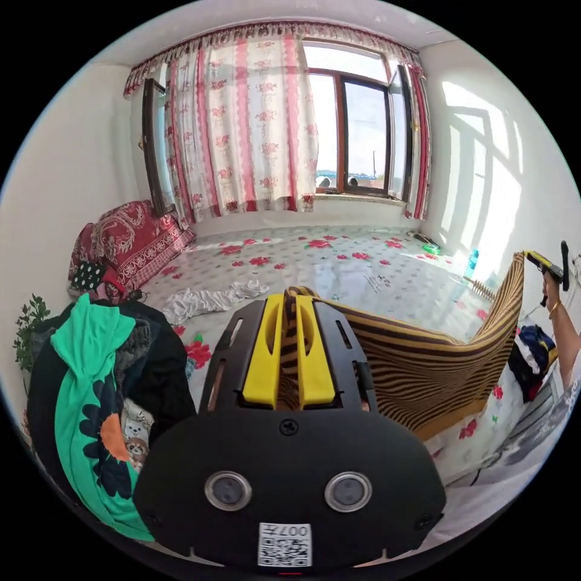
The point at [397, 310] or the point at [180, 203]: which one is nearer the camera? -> the point at [397, 310]
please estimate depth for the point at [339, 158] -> 1.42 meters
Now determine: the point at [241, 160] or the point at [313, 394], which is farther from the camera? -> the point at [241, 160]
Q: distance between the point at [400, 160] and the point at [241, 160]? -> 1.67 meters
